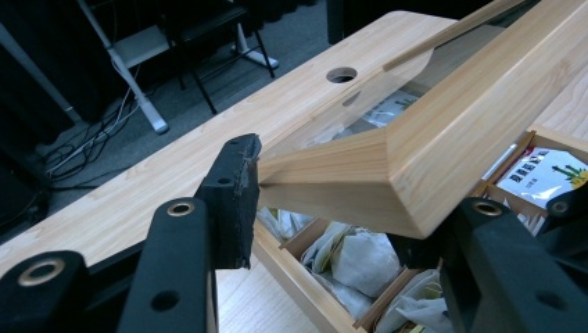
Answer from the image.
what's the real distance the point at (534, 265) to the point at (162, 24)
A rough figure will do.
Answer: 170 centimeters
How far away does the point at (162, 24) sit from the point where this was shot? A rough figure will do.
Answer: 144 centimeters
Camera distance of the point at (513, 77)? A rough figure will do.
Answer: 7 centimeters
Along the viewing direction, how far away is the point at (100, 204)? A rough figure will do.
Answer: 38 centimeters
